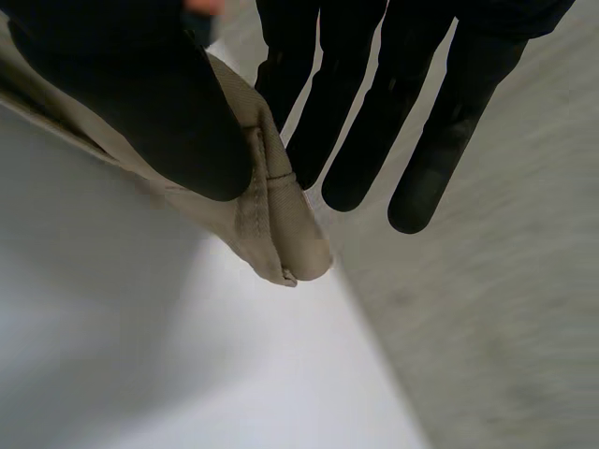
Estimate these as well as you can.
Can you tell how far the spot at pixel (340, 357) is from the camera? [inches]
17.9 inches
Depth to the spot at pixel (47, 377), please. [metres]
0.186 metres
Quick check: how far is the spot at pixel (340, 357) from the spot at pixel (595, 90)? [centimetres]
48.9 centimetres
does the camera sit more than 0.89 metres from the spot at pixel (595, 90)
no
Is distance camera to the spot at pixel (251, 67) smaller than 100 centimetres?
yes
